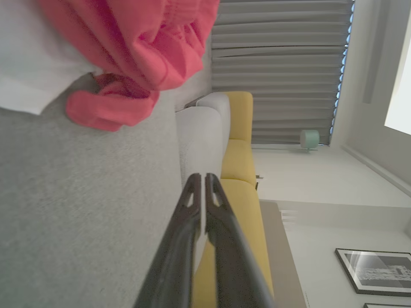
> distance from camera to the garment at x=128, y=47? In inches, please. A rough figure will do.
4 inches
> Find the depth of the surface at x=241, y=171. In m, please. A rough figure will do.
1.93 metres
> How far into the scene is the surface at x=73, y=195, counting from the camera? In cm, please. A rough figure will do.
14 centimetres
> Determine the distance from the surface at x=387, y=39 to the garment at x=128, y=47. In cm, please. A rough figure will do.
384 centimetres
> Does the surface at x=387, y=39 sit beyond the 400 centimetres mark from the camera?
no
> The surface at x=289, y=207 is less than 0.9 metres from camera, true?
no
